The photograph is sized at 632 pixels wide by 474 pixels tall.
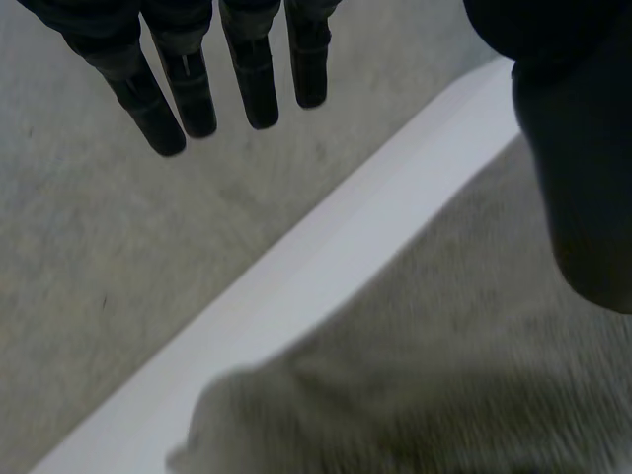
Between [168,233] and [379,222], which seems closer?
[379,222]

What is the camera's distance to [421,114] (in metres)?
0.82

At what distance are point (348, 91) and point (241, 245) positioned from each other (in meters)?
0.37

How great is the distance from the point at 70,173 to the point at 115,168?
0.05 m

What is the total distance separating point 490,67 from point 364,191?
433 mm

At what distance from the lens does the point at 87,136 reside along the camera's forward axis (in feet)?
1.66

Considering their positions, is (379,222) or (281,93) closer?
(379,222)

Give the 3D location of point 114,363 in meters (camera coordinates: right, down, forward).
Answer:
(-0.269, 0.164, 0.510)

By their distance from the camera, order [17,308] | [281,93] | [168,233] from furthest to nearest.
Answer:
[281,93] > [168,233] > [17,308]

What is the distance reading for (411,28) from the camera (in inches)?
33.47

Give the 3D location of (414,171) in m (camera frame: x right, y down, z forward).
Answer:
(0.132, -0.094, 0.528)

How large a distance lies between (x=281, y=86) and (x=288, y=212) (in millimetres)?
220

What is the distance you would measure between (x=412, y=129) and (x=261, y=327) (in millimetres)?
514

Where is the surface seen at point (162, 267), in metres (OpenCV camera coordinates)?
(-0.220, 0.038, 0.550)

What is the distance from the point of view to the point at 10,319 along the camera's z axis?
455 mm

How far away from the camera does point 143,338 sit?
53.1cm

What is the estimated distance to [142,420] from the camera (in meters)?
0.39

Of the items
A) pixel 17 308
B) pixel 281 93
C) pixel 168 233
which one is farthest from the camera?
pixel 281 93

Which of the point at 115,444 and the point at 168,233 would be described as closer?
the point at 115,444

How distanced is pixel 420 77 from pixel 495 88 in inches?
10.45

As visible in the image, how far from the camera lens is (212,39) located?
0.61 metres

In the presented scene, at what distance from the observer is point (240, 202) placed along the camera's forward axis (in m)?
0.62

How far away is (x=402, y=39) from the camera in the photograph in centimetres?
83.3
